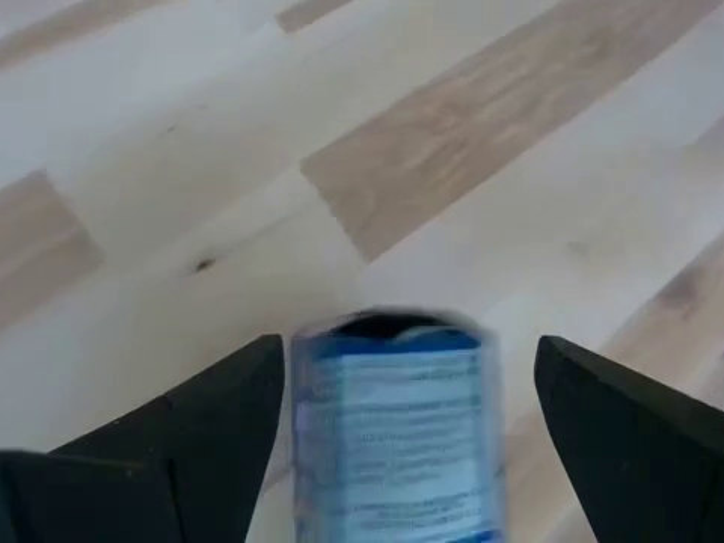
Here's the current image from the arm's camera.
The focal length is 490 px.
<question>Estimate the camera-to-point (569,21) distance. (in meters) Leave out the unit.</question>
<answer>0.216</answer>
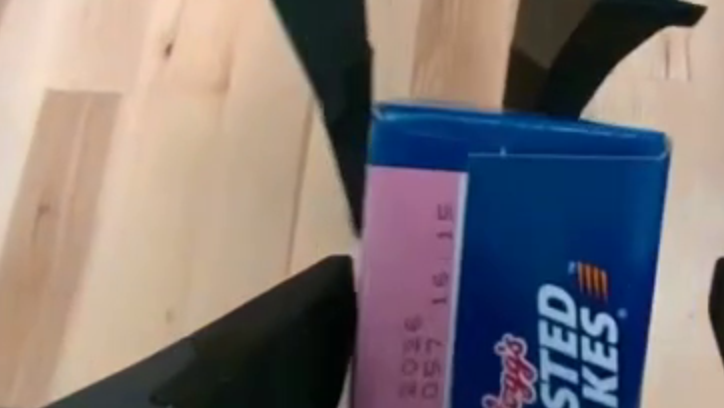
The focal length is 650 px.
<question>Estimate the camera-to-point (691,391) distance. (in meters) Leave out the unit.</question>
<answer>0.254</answer>
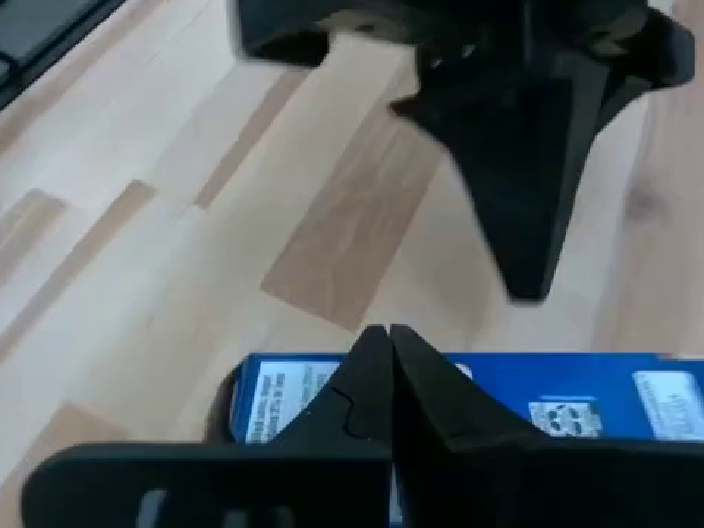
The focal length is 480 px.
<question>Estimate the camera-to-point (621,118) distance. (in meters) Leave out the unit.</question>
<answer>0.251</answer>
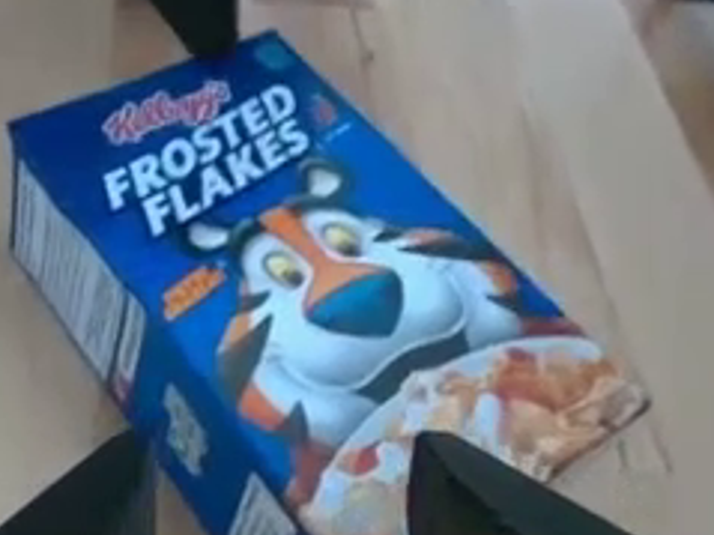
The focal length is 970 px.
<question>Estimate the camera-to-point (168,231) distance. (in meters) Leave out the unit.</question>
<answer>0.190</answer>
